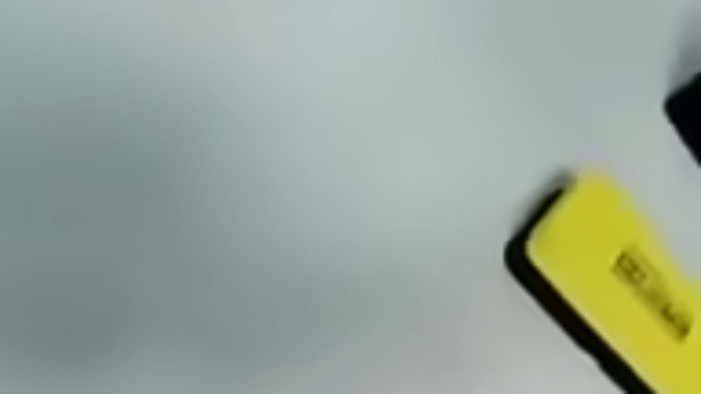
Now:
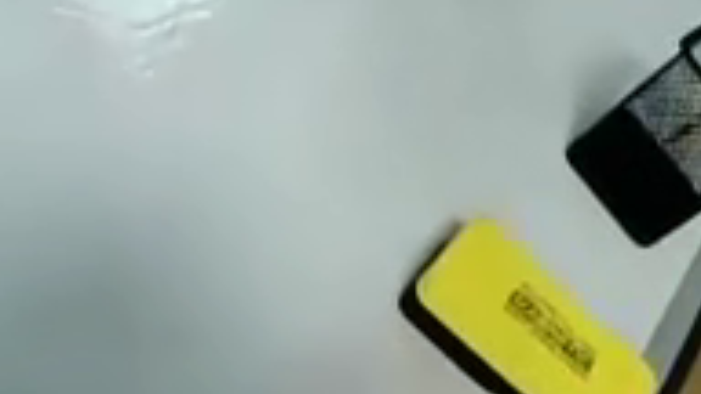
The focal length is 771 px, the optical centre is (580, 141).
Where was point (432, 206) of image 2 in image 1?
[538, 155]
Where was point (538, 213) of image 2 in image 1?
[637, 168]
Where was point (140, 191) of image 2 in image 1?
[239, 128]
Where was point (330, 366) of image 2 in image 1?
[430, 321]
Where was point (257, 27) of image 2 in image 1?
out of view
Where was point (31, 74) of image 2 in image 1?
out of view
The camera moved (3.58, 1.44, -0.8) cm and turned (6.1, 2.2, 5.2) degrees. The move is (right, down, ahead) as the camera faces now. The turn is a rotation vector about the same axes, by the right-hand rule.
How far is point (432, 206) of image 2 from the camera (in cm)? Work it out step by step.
Same point in image 1: (538, 155)
Lens distortion: small
With the camera's turn undone = (538, 155) rotated by (-6.1, -2.2, -5.2) degrees = (513, 243)
Parallax in x = 513 - 432 = 81 px
Pixels from centre = 513 - 580 = -67 px
Depth = (focal length · move right - pixels from centre · move ahead) / parallax = (771 · 3.58 - (-67) · (-0.8)) / 81 = (2760.18 - 53.6) / 81 = 2706.58 / 81 = 33.4 cm
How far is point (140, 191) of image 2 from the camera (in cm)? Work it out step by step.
Same point in image 1: (239, 128)
Lens distortion: too large to triangulate
Depth by eye ≈ 25.1 cm
